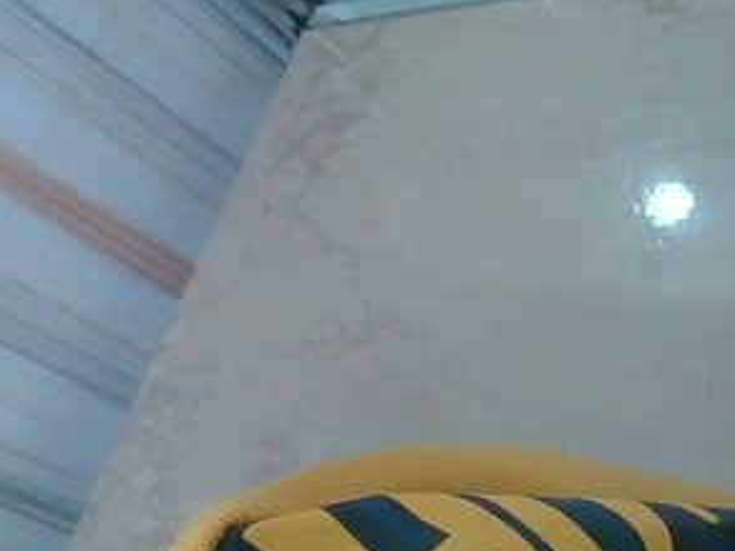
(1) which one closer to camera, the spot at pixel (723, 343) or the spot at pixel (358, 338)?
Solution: The spot at pixel (723, 343), it seems.
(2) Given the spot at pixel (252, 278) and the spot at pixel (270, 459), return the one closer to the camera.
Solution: The spot at pixel (270, 459) is in front.
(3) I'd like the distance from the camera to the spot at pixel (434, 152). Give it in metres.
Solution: That's 0.679 meters.
